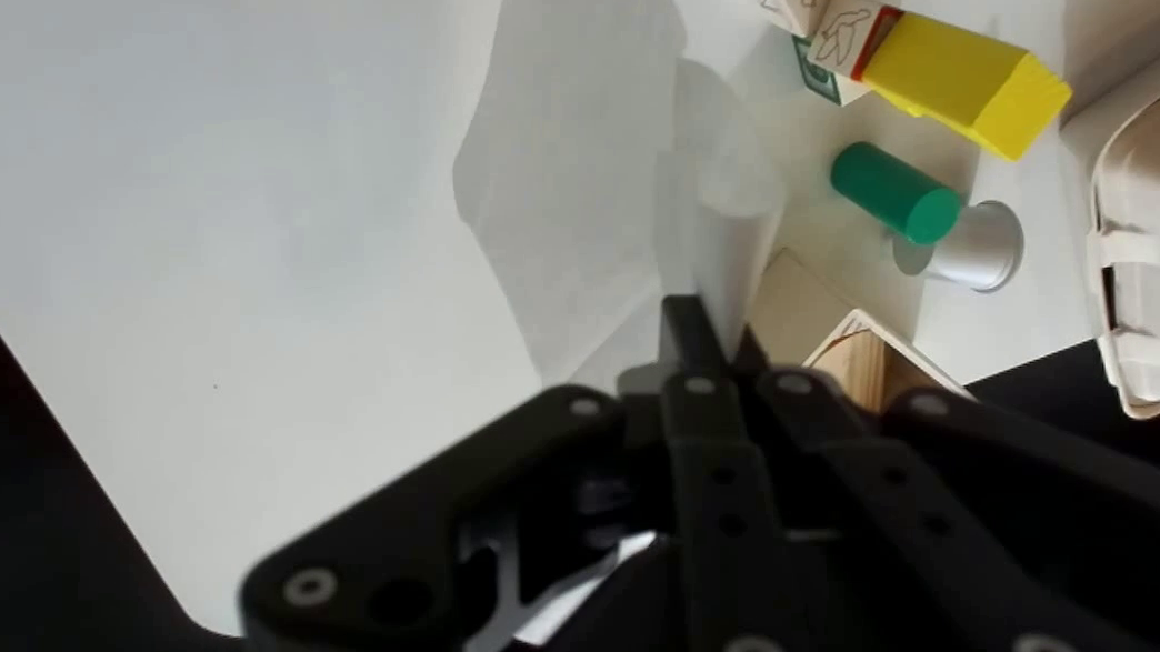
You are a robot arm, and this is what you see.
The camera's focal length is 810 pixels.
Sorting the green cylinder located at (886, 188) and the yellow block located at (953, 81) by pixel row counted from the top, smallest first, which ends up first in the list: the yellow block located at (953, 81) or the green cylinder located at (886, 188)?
the yellow block
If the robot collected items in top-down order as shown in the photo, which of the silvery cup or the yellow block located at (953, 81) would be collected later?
the silvery cup
